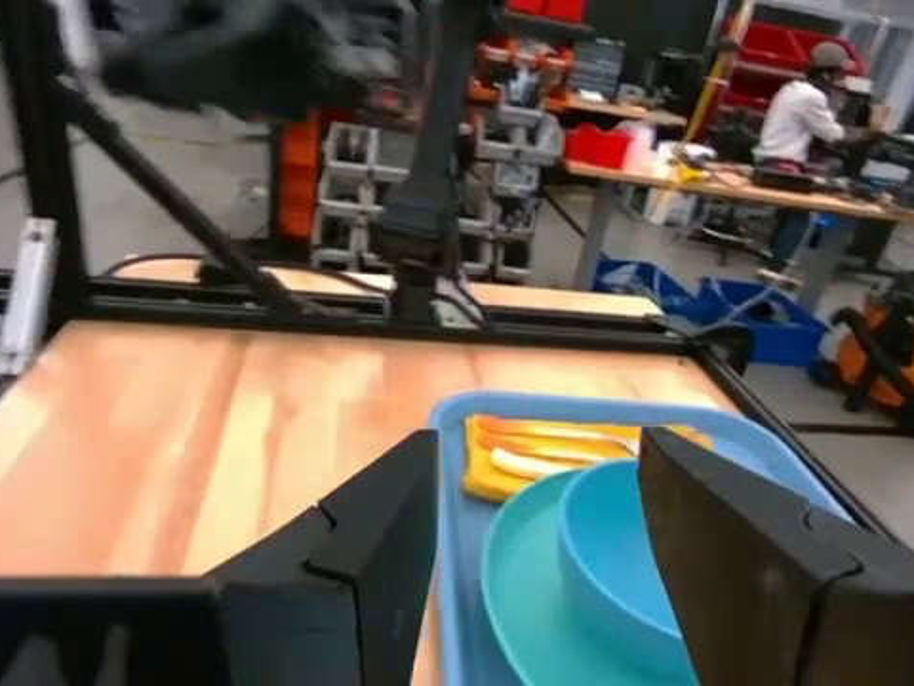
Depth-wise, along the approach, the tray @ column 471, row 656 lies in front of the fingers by 7.2 in.
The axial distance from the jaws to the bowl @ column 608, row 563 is 9.5 in.
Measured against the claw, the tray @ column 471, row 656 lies left.
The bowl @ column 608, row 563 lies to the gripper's right.
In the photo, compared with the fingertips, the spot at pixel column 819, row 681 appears lower.
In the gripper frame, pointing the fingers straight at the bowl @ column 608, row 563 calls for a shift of 3.1 in to the right and 9.0 in down.
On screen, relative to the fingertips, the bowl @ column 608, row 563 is lower.
